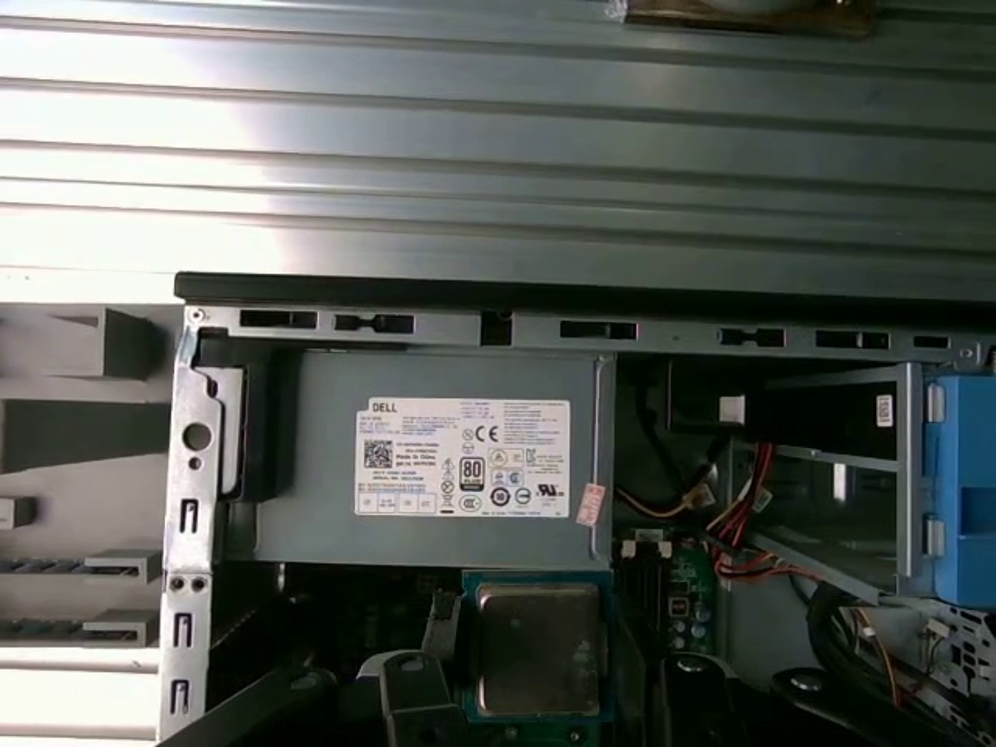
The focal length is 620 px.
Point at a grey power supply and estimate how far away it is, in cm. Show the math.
Position in the image: (447, 458)
Endpoints: (296, 453), (610, 463)
Size in the image = √((610 - 296)² + (463 - 453)²) = 314 px
True size ≈ 11.4 cm
Distance from the camera = focal length · true size / size in the image = 620 · 11.4 / 314 = 22.5 cm
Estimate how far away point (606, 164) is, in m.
0.392
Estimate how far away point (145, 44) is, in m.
0.389
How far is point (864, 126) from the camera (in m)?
0.396
